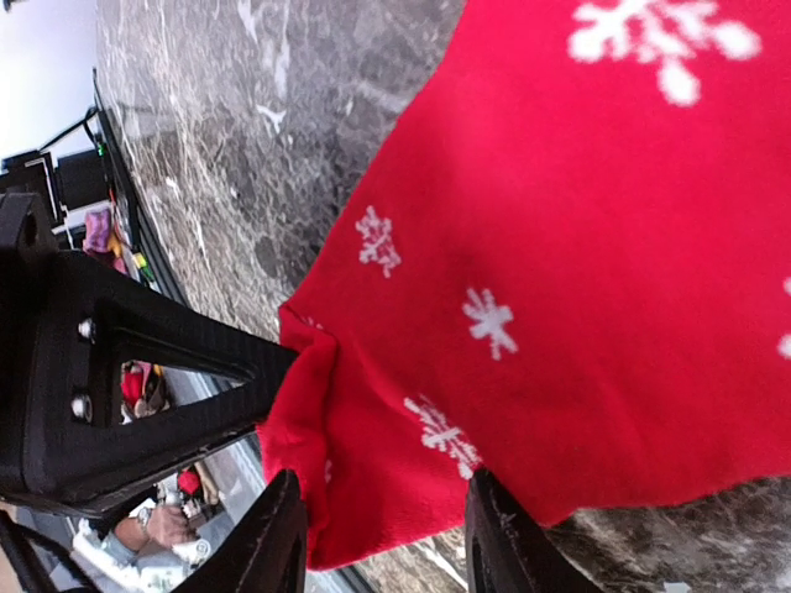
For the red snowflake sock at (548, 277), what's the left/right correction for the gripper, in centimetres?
right by 2.2

